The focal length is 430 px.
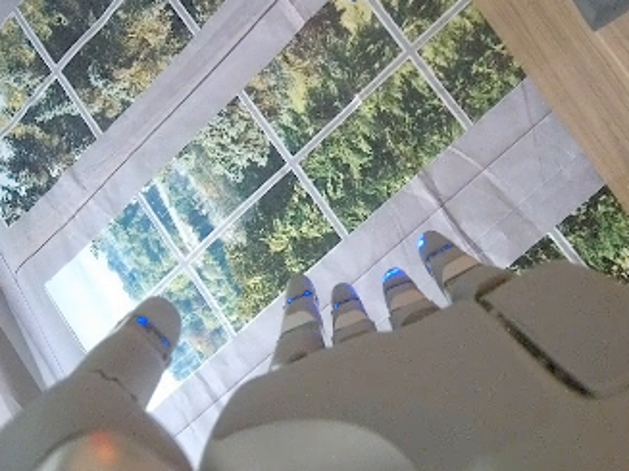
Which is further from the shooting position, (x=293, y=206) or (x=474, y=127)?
(x=293, y=206)

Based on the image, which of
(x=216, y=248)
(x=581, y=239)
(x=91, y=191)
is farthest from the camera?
(x=91, y=191)

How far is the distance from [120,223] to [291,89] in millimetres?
306

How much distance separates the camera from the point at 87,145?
0.657 m

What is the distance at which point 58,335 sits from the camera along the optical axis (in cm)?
66.8

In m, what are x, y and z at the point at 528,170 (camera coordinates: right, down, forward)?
(0.263, -0.074, 0.511)

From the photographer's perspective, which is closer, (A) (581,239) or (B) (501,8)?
(B) (501,8)

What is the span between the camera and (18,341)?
2.252 ft

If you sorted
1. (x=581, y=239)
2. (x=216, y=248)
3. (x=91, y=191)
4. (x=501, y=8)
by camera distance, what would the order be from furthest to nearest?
(x=91, y=191), (x=216, y=248), (x=581, y=239), (x=501, y=8)

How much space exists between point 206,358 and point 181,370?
0.042 metres

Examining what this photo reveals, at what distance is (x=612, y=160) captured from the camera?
0.441 meters

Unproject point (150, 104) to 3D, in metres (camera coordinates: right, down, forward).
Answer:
(-0.231, -0.172, 0.630)

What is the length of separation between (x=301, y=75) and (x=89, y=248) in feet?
1.270

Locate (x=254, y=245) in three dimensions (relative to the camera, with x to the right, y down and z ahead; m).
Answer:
(-0.078, 0.012, 0.591)

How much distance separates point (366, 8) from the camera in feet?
1.802

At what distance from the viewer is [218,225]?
1.981 feet

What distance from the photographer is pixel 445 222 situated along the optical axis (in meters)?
0.531

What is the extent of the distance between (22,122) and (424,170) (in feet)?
2.001

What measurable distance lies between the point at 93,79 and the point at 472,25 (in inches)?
21.15

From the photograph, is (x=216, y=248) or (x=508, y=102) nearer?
(x=508, y=102)

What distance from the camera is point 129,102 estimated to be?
63.9cm

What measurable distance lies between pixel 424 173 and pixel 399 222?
0.210 ft

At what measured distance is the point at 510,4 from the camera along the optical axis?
436 millimetres
